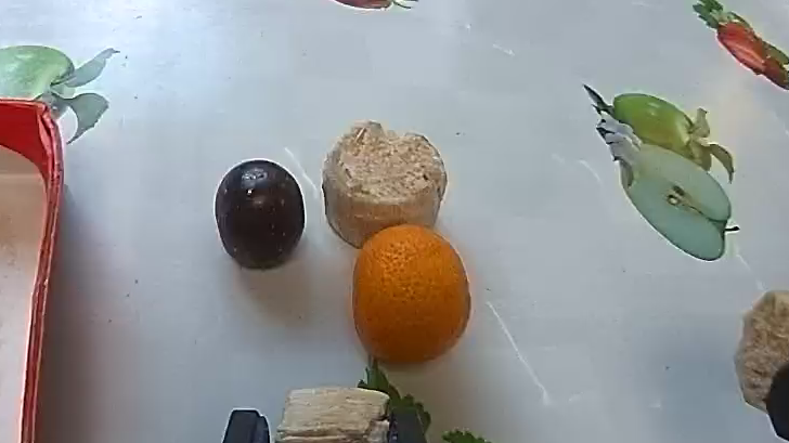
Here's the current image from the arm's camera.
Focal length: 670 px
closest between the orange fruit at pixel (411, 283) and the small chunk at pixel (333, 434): the small chunk
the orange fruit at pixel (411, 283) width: 3.0 cm
